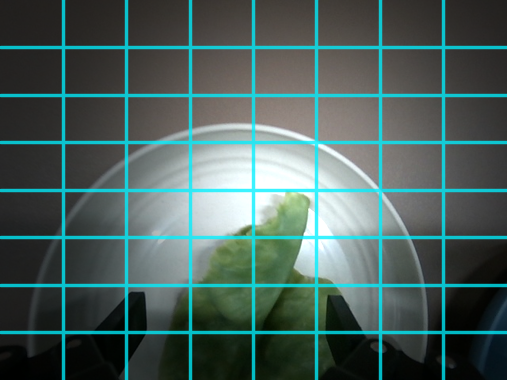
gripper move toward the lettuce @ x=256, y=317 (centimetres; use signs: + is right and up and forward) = [+1.1, +0.0, -0.8]
